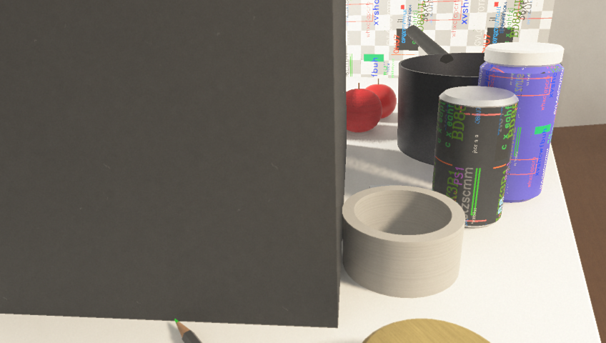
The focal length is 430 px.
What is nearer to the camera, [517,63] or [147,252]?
[147,252]

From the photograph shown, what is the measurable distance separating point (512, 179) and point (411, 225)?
0.128 m

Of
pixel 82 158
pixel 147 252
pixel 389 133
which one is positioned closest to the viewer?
pixel 82 158

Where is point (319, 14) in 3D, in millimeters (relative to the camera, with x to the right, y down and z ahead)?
(8, -79, 217)

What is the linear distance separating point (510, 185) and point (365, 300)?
21.7 centimetres

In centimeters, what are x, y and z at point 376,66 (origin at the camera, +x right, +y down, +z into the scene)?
(18.8, -26.6, 109.7)

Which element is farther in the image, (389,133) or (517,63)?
(389,133)

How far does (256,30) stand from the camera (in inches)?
8.79

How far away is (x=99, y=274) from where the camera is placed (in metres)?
0.298

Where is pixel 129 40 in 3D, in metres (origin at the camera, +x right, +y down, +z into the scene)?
(-0.093, -0.071, 0.233)

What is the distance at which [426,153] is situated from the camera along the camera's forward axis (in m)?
0.554

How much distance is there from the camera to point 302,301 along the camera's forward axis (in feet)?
0.945

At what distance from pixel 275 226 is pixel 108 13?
15.1cm

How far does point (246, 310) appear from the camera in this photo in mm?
296

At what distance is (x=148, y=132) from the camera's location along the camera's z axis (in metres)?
0.252

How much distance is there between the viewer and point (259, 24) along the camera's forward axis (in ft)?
0.729

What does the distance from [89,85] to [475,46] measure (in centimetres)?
93.6

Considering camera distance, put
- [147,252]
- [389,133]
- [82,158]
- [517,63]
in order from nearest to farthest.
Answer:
1. [82,158]
2. [147,252]
3. [517,63]
4. [389,133]

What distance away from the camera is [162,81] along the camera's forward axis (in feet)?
0.786

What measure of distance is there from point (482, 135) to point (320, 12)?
0.213 meters

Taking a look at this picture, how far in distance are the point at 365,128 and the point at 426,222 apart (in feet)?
1.023

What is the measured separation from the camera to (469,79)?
0.488 meters
